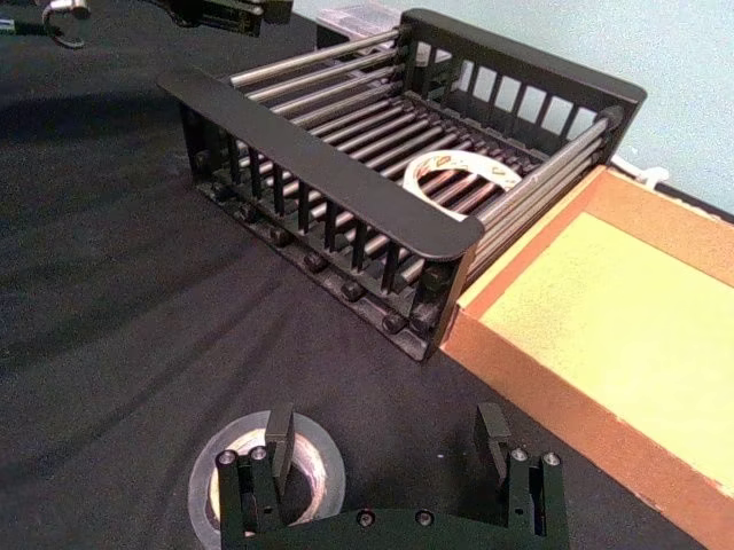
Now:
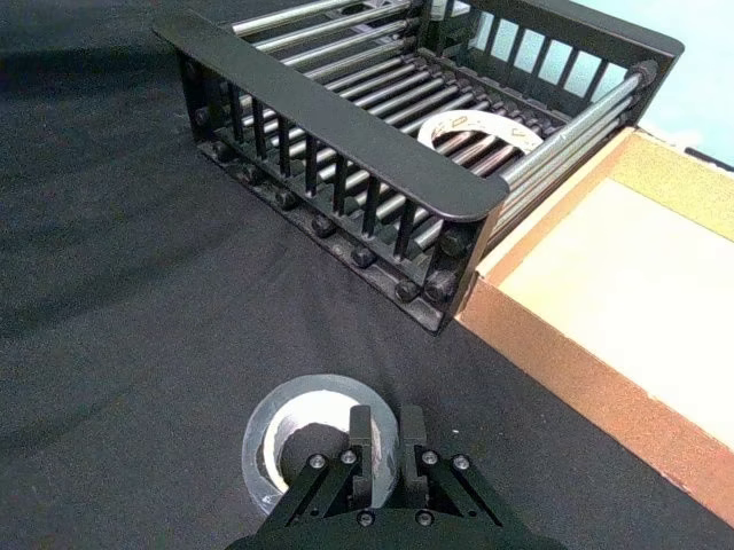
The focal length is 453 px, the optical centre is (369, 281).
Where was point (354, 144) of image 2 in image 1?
[341, 190]
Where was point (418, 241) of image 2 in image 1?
[404, 275]
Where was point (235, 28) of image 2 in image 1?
[234, 79]
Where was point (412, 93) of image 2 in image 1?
[399, 134]
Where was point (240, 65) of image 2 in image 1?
[235, 116]
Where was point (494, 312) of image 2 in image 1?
[475, 342]
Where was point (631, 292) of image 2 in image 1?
[606, 321]
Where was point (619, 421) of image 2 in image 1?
[594, 444]
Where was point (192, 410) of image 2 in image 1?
[189, 439]
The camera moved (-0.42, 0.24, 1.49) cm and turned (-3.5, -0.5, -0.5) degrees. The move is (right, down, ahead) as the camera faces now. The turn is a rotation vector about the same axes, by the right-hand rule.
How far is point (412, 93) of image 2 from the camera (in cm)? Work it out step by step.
In image 1: (399, 134)
Lens distortion: small
With the camera's turn undone = (399, 134) rotated by (3.5, 0.5, 0.5) degrees = (405, 103)
Disparity in y = 103 − 93 = 10 px
Pixels from centre = 103 − 281 = -178 px
Depth = (focal length × move down − pixels from centre × move ahead) ÷ disparity = (453 × 0.24 − (-178) × 1.49) ÷ 10 = (108.72 − (-265.22)) ÷ 10 = 373.94 ÷ 10 = 37.4 cm
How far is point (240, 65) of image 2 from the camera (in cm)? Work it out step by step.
In image 1: (235, 116)
Lens distortion: small
With the camera's turn undone = (235, 116) rotated by (3.5, 0.5, 0.5) degrees = (238, 83)
Disparity in y = 83 − 65 = 18 px
Pixels from centre = 83 − 281 = -198 px
Depth = (focal length × move down − pixels from centre × move ahead) ÷ disparity = (453 × 0.24 − (-198) × 1.49) ÷ 18 = (108.72 − (-295.02)) ÷ 18 = 403.74 ÷ 18 = 22.4 cm
